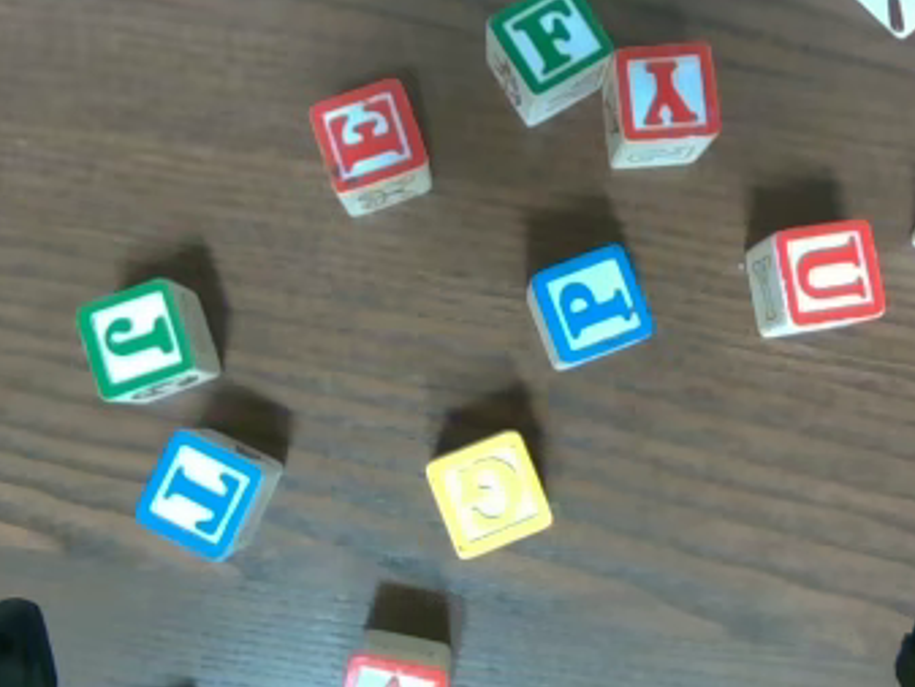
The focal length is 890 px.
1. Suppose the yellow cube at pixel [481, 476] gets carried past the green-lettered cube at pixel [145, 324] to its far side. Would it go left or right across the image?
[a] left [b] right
a
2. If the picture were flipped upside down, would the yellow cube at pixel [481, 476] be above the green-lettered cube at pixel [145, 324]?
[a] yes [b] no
a
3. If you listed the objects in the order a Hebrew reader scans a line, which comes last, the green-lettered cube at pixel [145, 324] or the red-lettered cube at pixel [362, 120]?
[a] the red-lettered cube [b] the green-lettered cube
b
